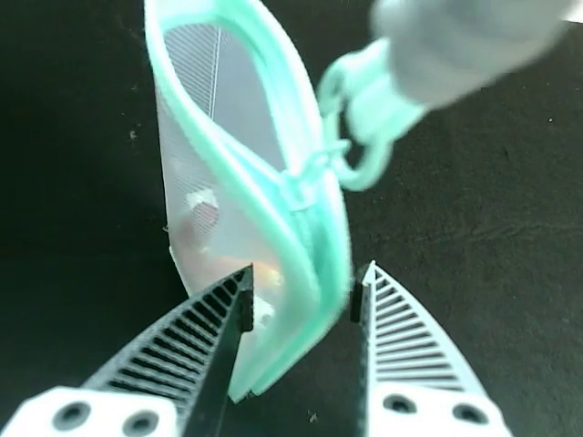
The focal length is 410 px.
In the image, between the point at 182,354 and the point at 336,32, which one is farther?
the point at 336,32

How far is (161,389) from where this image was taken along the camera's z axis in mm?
83

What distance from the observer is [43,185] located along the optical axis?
0.953 ft

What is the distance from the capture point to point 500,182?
0.397 m

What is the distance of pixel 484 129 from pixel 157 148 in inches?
12.29

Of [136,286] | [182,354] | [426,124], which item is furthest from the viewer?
[426,124]

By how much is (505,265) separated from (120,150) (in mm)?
337

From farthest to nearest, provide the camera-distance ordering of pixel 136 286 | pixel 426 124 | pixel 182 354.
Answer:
pixel 426 124
pixel 136 286
pixel 182 354

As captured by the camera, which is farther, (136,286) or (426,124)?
(426,124)

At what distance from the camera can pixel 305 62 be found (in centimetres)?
38.2

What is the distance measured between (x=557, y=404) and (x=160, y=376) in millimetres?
380

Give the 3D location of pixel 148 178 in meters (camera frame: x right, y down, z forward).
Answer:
(-0.100, -0.026, 0.311)

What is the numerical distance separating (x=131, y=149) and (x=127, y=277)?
0.318ft

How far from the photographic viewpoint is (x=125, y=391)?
0.083 m

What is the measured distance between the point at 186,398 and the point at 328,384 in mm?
239

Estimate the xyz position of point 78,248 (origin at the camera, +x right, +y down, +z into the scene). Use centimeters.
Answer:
(-13.8, 2.4, 28.4)

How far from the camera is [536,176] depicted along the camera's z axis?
0.411 metres

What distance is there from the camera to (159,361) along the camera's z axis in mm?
90

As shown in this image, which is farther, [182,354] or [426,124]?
[426,124]

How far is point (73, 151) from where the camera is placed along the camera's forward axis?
303 millimetres

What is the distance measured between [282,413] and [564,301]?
27.5 cm

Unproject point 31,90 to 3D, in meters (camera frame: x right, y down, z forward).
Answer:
(-0.186, -0.091, 0.308)

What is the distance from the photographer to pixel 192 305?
11.2 centimetres
